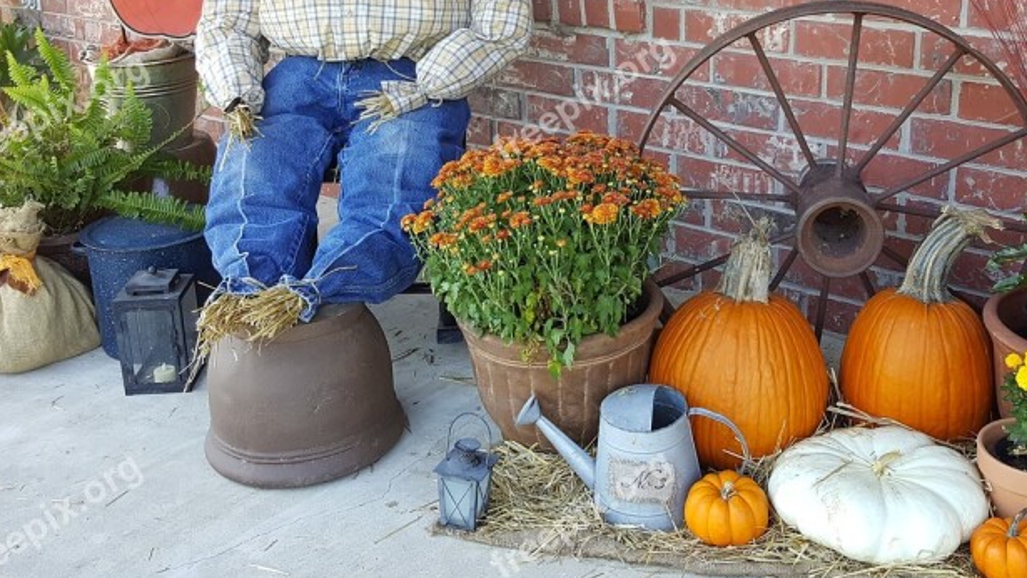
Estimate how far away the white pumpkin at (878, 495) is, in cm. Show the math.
Endpoints: (769, 499), (985, 491)
Actual span ≈ 37.0 cm
Span in the image = √((985 - 769)² + (499 - 491)²) = 216 px
Focal length ≈ 1120 px
Depth = focal length × actual span / span in the image = 1120 × 37.0 / 216 = 191.9 cm
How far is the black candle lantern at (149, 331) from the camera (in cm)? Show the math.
Endpoints: (154, 268), (154, 394)
Actual span ≈ 28.3 cm
Span in the image = 394 - 268 = 126 px
Depth = focal length × actual span / span in the image = 1120 × 28.3 / 126 = 251.6 cm
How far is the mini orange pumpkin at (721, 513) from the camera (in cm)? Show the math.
Endpoints: (683, 510), (770, 510)
Actual span ≈ 15.2 cm
Span in the image = 770 - 683 = 87 px
Depth = focal length × actual span / span in the image = 1120 × 15.2 / 87 = 195.7 cm
